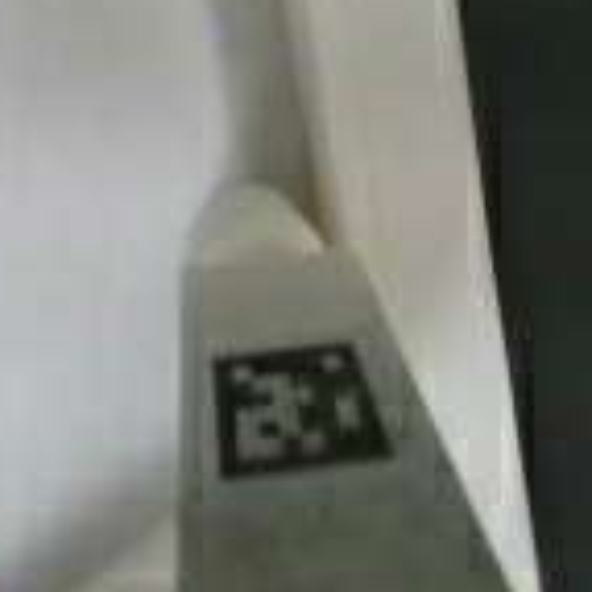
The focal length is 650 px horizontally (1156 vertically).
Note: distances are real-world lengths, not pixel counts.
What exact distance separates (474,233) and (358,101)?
28mm

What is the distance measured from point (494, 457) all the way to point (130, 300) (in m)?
0.079

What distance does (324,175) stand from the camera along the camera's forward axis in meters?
0.133

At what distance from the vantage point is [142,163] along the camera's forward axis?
0.453 ft

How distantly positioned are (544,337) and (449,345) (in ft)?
0.155

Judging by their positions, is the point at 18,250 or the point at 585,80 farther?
the point at 585,80

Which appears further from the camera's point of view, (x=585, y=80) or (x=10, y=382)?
(x=585, y=80)

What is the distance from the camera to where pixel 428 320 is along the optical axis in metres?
0.128

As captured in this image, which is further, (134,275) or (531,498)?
(531,498)

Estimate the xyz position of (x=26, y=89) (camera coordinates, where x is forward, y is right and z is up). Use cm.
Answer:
(13.2, -5.5, 2.4)

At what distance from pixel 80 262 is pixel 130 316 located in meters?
0.012

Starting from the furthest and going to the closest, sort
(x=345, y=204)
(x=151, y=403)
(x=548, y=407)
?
(x=548, y=407), (x=151, y=403), (x=345, y=204)

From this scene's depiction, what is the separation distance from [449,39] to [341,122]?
0.071 ft

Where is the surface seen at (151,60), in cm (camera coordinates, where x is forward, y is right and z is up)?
(13.6, -3.0, 2.8)

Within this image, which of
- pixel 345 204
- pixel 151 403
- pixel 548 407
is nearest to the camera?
pixel 345 204

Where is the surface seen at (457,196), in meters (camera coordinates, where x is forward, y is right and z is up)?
(0.126, 0.031, 0.011)

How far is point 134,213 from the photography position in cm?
13.9

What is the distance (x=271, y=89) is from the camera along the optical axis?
0.142 metres

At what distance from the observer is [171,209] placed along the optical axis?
0.460 ft

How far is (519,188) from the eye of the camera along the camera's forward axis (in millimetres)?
159

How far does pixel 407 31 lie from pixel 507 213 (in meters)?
0.051

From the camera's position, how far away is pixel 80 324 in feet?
0.456

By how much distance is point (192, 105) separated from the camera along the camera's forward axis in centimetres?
13.9
